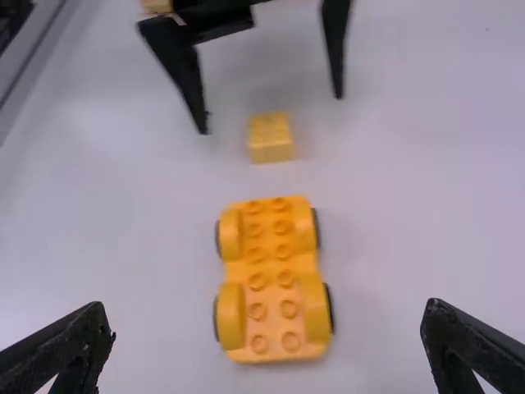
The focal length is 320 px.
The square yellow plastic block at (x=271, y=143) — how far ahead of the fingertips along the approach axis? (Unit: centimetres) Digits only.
16.0

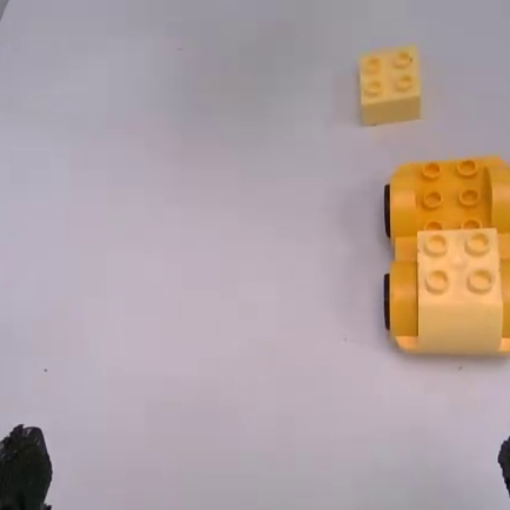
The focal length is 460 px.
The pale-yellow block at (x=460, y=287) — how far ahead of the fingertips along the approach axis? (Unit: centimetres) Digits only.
9.4

